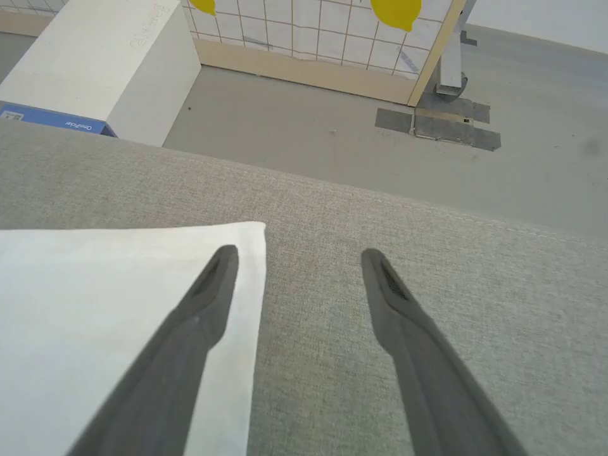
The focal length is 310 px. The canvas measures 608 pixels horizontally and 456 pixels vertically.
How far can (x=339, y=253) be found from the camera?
0.156 meters

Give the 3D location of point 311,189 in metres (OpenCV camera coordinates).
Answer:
(0.004, -0.022, 0.181)

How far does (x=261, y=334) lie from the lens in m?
0.132

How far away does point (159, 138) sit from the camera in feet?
1.958

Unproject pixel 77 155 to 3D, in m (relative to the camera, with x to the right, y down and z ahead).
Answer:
(-0.136, -0.044, 0.178)

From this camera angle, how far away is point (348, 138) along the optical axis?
625 millimetres

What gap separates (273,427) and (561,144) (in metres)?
0.786

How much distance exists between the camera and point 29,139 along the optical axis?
0.182 m

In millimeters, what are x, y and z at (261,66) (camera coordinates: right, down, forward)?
(-90, -340, 648)

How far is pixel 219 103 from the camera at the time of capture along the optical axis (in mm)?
651

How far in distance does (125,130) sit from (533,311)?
22.29 inches

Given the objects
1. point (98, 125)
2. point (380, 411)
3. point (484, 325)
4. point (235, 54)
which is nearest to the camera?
point (380, 411)

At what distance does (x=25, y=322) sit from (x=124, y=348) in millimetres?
47

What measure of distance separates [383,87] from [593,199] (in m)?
0.447

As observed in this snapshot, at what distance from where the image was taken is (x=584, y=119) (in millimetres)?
670

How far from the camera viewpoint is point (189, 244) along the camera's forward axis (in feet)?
0.491

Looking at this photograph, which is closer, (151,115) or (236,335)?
(236,335)

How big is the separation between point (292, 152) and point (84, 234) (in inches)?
19.44

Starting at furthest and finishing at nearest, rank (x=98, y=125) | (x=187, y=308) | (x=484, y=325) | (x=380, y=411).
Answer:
(x=98, y=125), (x=484, y=325), (x=380, y=411), (x=187, y=308)

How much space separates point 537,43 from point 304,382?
3.143ft

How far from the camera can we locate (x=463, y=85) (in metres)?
0.624

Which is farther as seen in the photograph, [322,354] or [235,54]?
[235,54]

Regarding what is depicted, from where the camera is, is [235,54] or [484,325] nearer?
[484,325]
